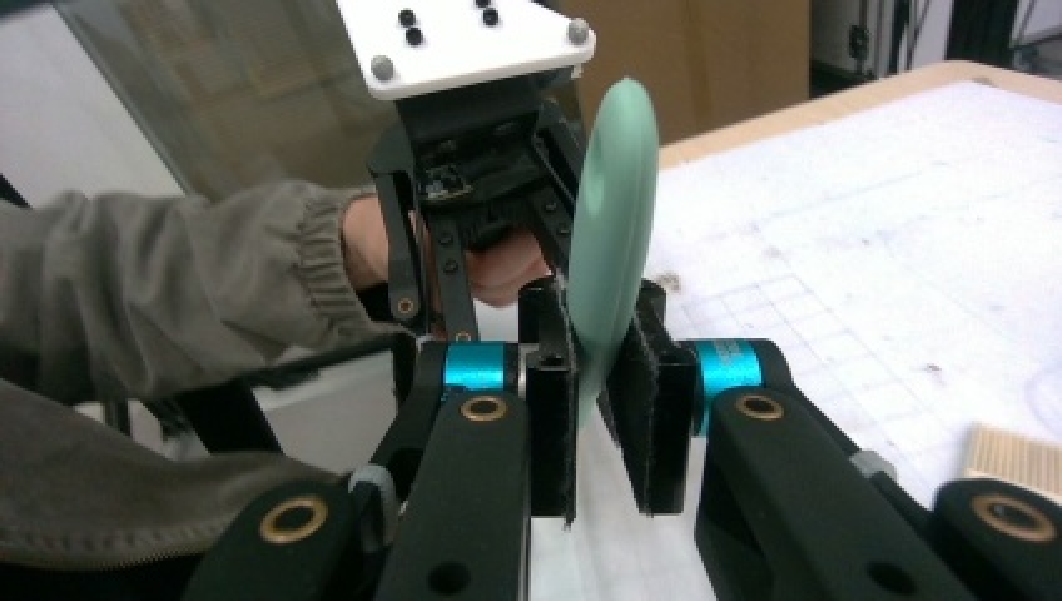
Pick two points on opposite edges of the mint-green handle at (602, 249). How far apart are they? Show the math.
Actual span: about 1.1 cm
Endpoints: (573, 245), (645, 256)
Apparent span = sqrt((645 - 573)^2 + (256 - 245)^2) = 73 px
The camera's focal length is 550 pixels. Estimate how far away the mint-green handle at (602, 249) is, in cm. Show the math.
Depth = focal length * actual span / apparent span = 550 * 1.1 / 73 = 8.3 cm
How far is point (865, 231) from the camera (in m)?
0.35
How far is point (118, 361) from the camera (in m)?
0.35
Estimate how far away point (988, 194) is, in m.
0.35
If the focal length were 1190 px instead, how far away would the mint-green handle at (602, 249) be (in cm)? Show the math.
Depth = focal length * actual span / apparent span = 1190 * 1.1 / 73 = 17.9 cm
